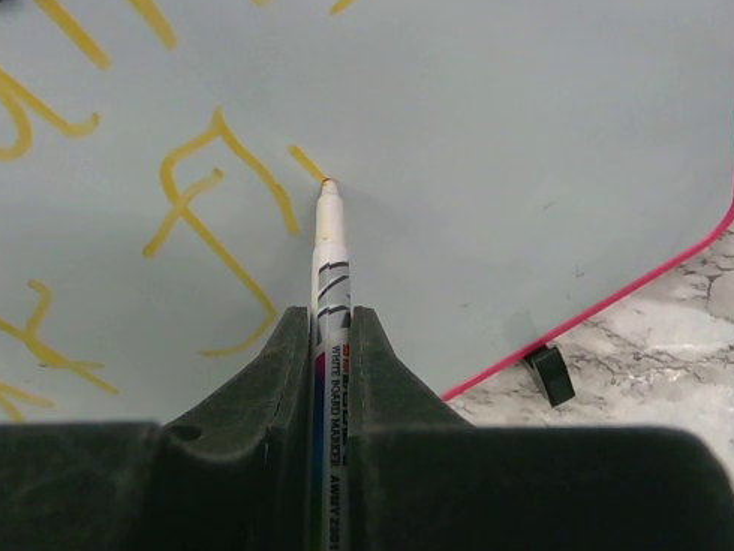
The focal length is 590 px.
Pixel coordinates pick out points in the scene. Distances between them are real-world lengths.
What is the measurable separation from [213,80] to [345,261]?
56mm

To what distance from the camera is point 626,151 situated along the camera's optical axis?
21.3 centimetres

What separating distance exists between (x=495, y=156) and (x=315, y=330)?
0.307 ft

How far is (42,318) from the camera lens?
0.571 ft

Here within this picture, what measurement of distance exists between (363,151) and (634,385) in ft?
0.670

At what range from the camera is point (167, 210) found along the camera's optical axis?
0.536 ft

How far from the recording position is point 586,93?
18.7 centimetres

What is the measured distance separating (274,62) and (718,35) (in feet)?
0.488

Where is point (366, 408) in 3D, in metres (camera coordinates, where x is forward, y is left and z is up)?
(0.086, 0.000, -0.019)

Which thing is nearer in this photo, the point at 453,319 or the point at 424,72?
the point at 424,72

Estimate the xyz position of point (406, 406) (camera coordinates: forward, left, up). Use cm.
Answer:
(8.7, -0.6, -1.9)

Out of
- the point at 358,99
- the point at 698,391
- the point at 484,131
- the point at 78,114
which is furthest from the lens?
the point at 698,391

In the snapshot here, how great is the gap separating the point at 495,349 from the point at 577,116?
119 millimetres

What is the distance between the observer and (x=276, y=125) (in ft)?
0.516

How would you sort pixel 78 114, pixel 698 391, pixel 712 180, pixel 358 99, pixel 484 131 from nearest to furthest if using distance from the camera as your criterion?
pixel 78 114 → pixel 358 99 → pixel 484 131 → pixel 712 180 → pixel 698 391

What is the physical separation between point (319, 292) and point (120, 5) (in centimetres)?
7.9

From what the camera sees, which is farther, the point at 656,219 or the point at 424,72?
the point at 656,219

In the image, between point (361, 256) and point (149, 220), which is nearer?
point (149, 220)

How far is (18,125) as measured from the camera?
0.135 m

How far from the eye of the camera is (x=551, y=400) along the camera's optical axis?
279 millimetres

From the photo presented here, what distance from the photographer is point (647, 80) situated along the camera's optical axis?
0.632 ft

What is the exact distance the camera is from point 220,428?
3.05 inches

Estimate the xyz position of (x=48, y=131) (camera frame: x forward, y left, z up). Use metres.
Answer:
(0.138, 0.076, 0.035)
